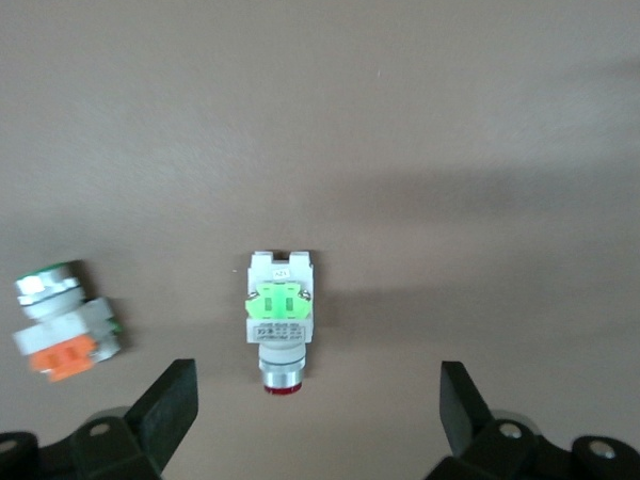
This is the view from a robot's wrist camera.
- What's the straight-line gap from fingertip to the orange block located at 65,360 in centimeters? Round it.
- That's about 16 cm.
